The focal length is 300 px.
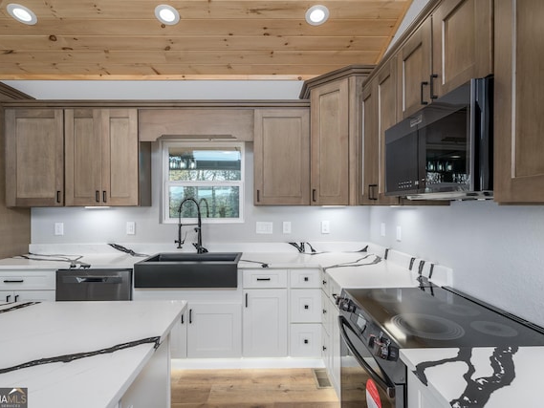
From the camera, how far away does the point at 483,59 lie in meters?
1.01

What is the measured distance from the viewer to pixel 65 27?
2412mm

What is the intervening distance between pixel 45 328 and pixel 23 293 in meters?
1.72

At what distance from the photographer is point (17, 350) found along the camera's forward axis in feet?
2.93

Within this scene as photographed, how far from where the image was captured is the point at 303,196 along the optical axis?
260 centimetres

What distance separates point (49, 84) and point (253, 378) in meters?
3.30

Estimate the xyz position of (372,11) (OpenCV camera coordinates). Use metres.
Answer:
(0.77, -1.48, 2.33)

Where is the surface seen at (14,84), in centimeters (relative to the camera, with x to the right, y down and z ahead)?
(-254, -118, 299)

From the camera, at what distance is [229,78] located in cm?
297

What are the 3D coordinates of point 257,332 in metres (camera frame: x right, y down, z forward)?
(-0.11, 1.01, 2.36)

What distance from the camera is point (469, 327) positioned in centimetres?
118

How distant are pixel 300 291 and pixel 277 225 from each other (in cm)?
78

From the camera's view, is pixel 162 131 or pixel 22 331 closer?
pixel 22 331

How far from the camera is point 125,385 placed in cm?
75

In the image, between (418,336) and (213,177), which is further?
(213,177)

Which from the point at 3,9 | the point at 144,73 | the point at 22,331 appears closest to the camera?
the point at 22,331

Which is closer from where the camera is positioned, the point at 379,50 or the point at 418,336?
the point at 418,336

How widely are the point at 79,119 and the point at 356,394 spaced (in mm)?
2848

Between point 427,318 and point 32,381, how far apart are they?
1.34m

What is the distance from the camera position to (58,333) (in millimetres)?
1012

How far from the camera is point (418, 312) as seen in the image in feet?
4.36

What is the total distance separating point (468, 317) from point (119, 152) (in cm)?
269

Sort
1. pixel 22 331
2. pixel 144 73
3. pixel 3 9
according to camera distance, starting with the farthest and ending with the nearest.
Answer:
pixel 144 73, pixel 3 9, pixel 22 331
